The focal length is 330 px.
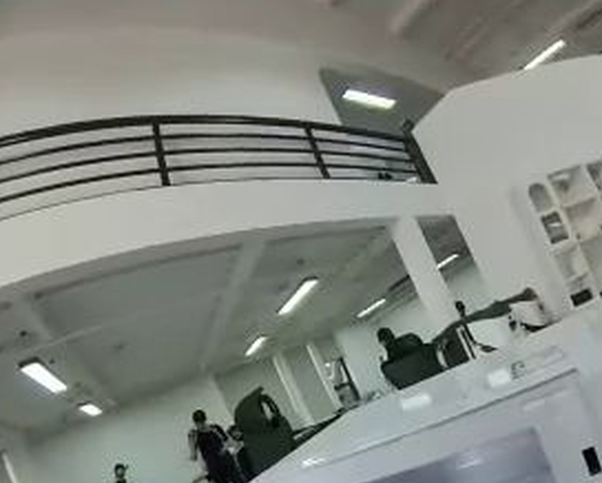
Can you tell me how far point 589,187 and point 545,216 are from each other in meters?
0.526

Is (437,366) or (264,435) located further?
(437,366)

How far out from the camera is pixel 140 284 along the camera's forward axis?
3.389 m

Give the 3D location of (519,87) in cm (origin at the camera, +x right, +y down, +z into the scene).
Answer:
(208.1, -180.5, 313.2)

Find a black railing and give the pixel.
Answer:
(151,151)

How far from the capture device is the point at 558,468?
150 millimetres

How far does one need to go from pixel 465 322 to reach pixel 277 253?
2.230 meters

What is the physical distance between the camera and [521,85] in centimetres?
311.3

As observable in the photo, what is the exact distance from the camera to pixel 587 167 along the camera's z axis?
90.74 inches

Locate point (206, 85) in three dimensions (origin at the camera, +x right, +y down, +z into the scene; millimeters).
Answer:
(-1034, -1633, 3814)

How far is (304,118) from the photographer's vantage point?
420.4 centimetres

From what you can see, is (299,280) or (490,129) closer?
(490,129)

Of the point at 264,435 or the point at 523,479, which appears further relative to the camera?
the point at 264,435

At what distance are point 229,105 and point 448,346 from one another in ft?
10.723

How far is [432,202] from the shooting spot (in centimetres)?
391.8

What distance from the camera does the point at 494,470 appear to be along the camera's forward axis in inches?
14.79

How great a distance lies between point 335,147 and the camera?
4.090 m

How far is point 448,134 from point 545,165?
1370 millimetres
